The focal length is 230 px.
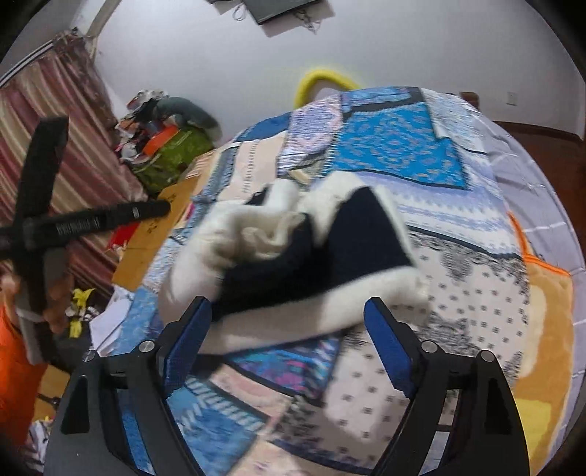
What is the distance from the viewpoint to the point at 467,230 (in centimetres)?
22.3

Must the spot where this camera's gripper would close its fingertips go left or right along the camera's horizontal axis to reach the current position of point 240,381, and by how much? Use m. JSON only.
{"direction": "left", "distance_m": 0.048}

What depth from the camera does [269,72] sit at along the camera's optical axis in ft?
3.669

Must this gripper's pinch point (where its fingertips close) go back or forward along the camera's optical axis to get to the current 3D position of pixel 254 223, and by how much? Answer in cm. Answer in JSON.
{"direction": "forward", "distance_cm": 4.9}

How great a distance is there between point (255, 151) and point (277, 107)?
37.44 inches

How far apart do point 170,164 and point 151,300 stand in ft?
4.218

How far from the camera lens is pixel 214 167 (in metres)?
0.690

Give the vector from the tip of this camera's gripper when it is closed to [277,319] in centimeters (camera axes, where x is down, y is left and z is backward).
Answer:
(3.5, 0.9, -7.3)

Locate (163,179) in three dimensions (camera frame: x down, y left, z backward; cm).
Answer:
(-49.9, 95.9, -153.4)

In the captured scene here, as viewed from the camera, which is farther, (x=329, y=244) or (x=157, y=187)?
(x=157, y=187)

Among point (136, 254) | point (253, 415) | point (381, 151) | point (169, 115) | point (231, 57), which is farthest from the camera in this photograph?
point (169, 115)

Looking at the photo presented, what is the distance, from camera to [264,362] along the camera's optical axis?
21.1 cm

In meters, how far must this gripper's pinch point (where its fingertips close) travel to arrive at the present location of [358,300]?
0.077

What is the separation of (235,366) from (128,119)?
210.5cm

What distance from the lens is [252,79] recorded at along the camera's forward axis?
1.178 meters

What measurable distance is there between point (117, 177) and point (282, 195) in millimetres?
1947

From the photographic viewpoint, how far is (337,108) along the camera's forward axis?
1.697 ft

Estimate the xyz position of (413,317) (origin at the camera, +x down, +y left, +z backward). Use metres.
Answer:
(0.076, -0.131, -0.198)

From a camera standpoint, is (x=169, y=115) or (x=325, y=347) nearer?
(x=325, y=347)

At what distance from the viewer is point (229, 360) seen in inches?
8.63

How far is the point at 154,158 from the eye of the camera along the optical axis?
135.9 cm

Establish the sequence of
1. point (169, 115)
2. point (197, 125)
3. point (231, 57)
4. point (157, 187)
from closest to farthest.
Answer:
point (231, 57), point (169, 115), point (197, 125), point (157, 187)

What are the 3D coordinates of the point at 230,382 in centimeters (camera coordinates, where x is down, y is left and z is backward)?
(14.2, 5.7, -19.4)

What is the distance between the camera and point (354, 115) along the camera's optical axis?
1.536 ft

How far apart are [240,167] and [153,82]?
1.564 meters

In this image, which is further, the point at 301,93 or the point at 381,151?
the point at 301,93

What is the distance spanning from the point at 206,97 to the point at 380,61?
1.221m
